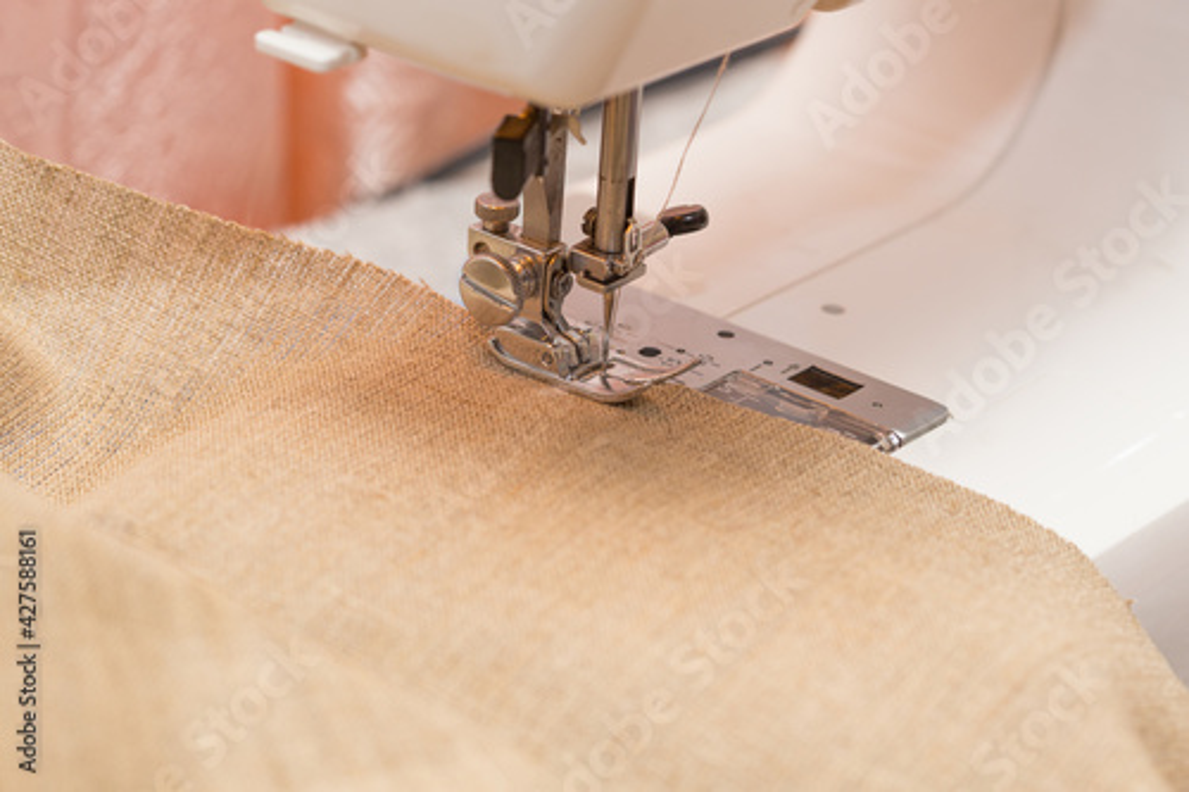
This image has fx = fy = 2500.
> Tell me the distance between the camera and the metal presser foot.
A: 781 mm B: 394 mm C: 3066 mm D: 1548 mm
B: 394 mm
